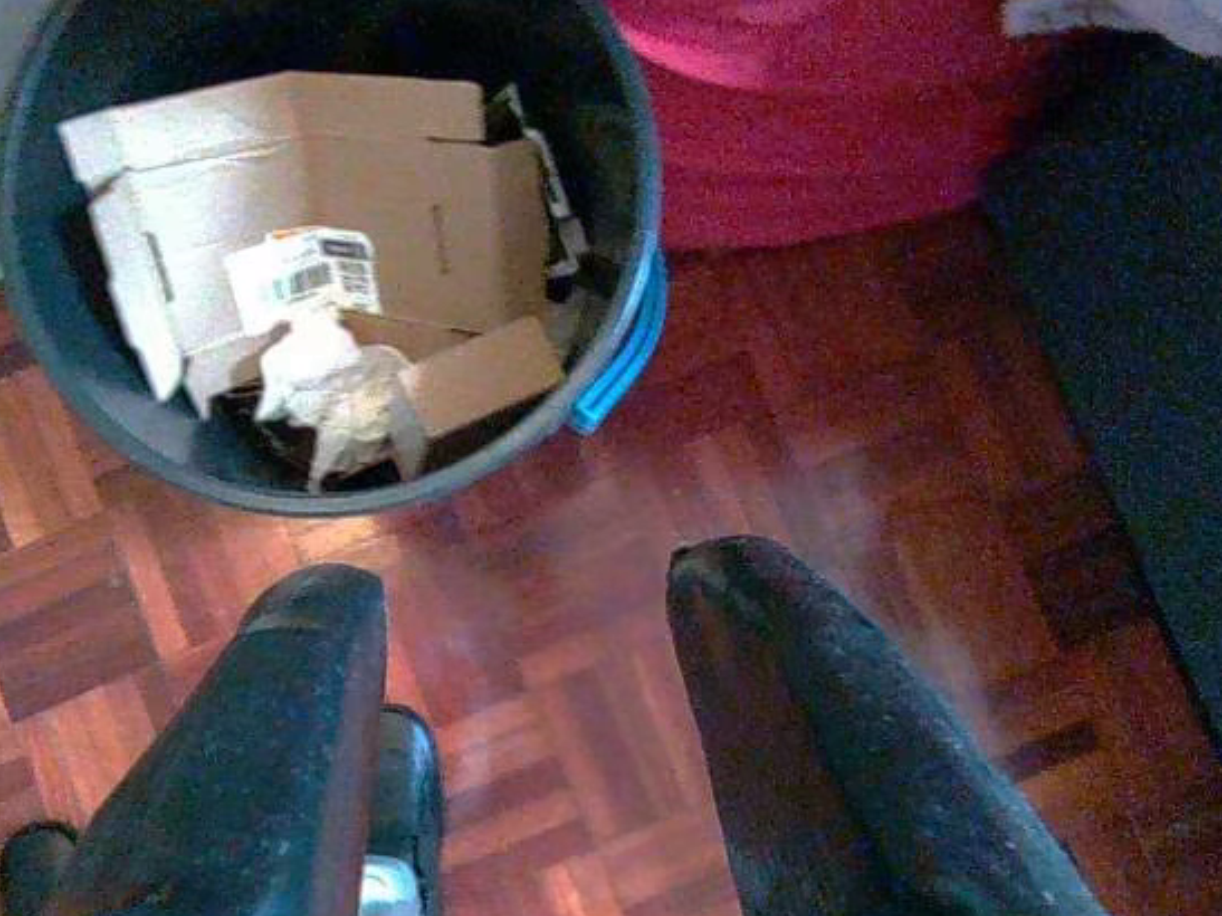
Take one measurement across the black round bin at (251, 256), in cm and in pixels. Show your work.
Physical span ≈ 27.6 cm
Endpoints: (1, 256), (655, 256)
Span in the image = 655 - 1 = 654 px
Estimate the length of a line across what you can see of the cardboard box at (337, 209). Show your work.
Physical span ≈ 20.4 cm
Endpoints: (109, 273), (535, 154)
Span in the image = √((535 - 109)² + (273 - 154)²) = 442 px
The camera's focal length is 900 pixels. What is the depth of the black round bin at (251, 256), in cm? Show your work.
Distance = focal length × physical span / span in the image = 900 × 27.6 / 654 = 38.0 cm
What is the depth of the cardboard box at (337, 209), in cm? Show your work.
Distance = focal length × physical span / span in the image = 900 × 20.4 / 442 = 41.5 cm
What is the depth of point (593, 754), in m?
0.622
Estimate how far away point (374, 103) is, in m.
0.415
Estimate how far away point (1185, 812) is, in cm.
62.2
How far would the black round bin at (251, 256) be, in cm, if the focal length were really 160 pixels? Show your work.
Distance = focal length × physical span / span in the image = 160 × 27.6 / 654 = 6.8 cm
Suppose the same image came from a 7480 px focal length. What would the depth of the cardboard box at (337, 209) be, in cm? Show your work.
Distance = focal length × physical span / span in the image = 7480 × 20.4 / 442 = 345.2 cm
